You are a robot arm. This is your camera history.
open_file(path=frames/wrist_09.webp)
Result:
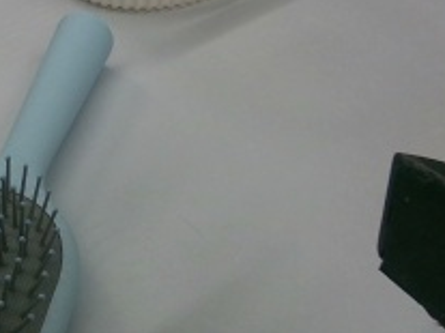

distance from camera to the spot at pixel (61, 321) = 143 millimetres
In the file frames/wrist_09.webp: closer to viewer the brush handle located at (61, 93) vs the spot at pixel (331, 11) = the brush handle located at (61, 93)
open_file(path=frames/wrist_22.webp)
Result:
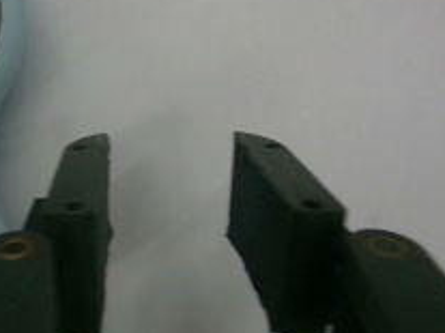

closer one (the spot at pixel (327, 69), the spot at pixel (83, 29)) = the spot at pixel (83, 29)
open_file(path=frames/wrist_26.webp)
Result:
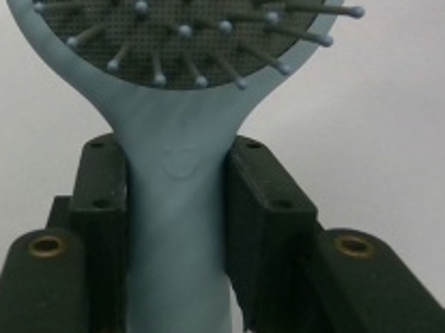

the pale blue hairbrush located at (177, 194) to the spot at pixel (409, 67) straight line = 209 millimetres
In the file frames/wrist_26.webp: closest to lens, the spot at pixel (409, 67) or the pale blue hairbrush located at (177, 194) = the pale blue hairbrush located at (177, 194)
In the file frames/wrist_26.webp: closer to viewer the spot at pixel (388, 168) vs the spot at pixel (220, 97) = the spot at pixel (220, 97)
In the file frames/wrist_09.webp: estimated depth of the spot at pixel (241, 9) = 303 millimetres
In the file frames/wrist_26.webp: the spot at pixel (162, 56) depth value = 83 millimetres
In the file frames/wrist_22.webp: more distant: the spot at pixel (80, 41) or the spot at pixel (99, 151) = the spot at pixel (80, 41)
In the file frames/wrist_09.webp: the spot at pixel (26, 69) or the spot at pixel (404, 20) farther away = the spot at pixel (404, 20)
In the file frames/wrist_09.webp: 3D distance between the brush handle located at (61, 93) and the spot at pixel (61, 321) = 104 millimetres
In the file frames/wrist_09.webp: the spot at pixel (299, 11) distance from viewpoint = 311 millimetres
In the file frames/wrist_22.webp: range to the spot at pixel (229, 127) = 138 millimetres
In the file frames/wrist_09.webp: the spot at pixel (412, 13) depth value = 327 millimetres
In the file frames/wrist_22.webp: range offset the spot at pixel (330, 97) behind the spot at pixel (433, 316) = 87 millimetres
